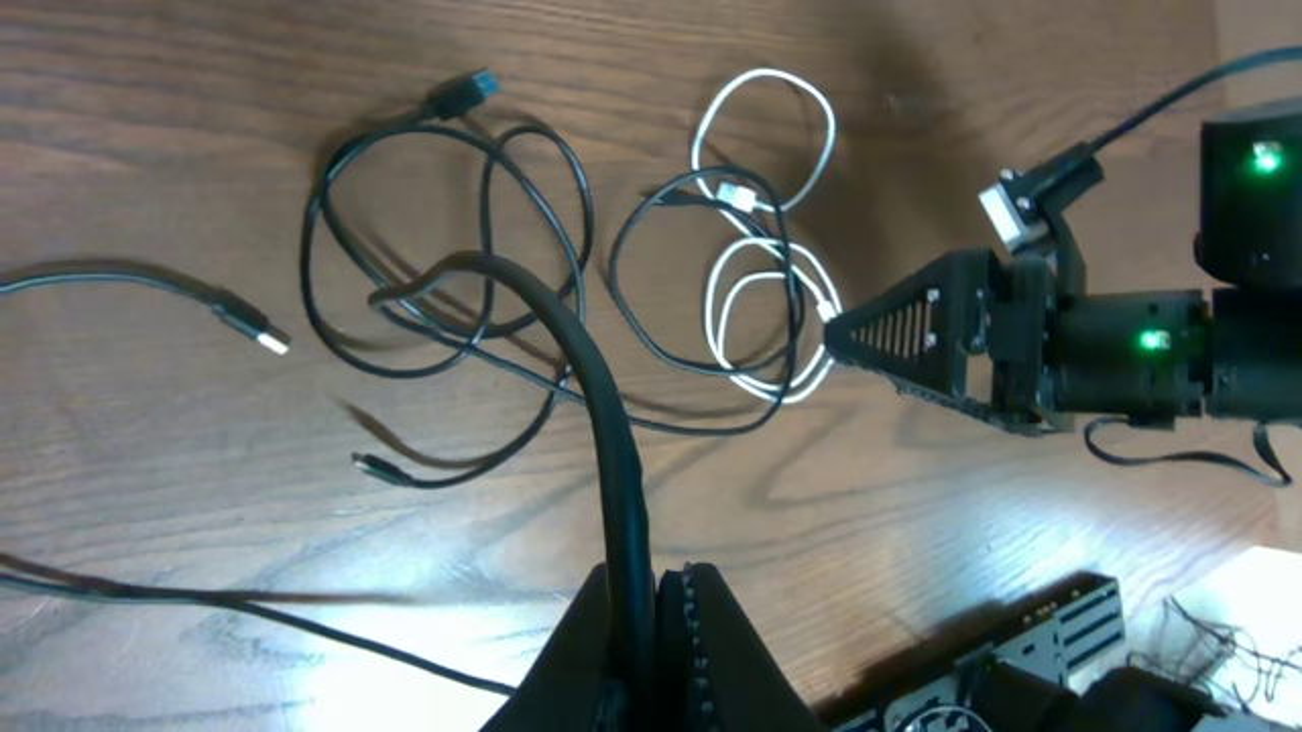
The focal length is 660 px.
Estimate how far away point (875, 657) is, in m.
0.48
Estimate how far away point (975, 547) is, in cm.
53.7
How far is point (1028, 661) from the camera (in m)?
0.53
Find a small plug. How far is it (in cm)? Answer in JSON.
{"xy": [458, 94], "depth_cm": 35.6}
